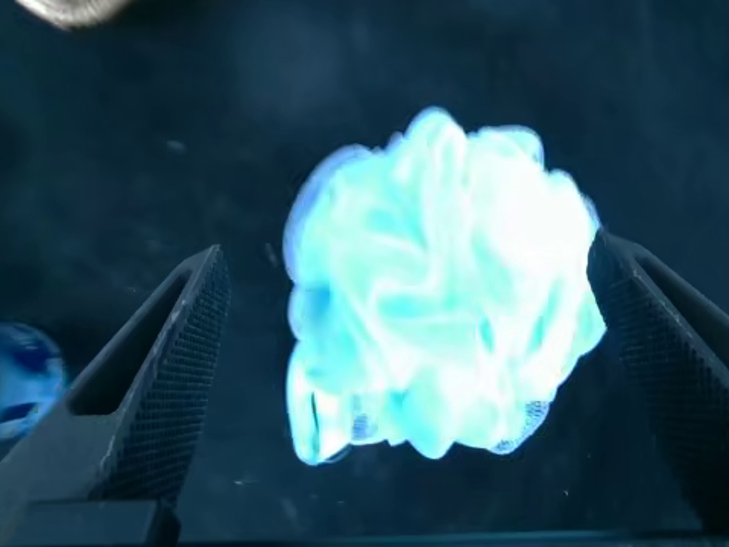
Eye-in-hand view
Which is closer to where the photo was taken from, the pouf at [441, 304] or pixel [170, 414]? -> pixel [170, 414]
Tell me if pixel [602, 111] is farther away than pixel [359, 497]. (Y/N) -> Y
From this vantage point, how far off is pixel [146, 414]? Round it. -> approx. 3 inches
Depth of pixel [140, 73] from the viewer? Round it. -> approx. 10 inches
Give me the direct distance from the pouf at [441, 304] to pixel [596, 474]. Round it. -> approx. 7 inches
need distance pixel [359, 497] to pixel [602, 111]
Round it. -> approx. 11 inches
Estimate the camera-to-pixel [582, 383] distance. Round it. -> approx. 11 inches
